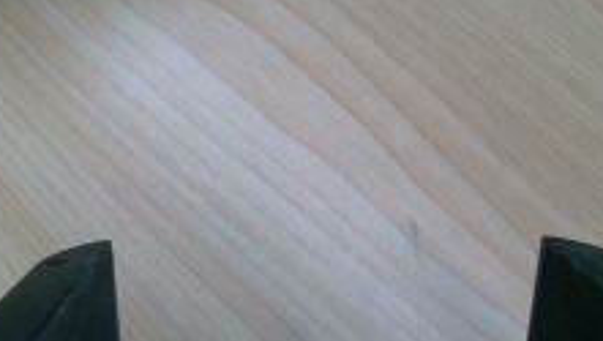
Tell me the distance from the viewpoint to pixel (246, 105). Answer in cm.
around 15.5 cm
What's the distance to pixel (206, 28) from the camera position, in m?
around 0.163 m
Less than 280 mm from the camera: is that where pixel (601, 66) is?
yes
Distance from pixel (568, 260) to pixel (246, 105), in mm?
around 91 mm
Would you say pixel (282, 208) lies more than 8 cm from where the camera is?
yes
